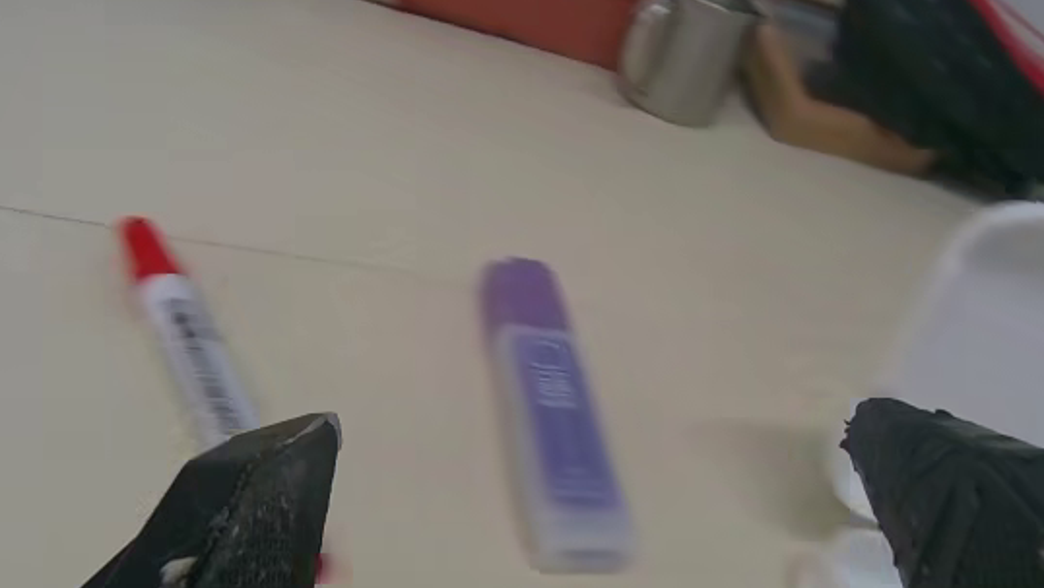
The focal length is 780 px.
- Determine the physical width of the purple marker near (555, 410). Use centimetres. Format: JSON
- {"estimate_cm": 2.7}
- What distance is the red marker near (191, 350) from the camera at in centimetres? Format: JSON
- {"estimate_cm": 20.3}
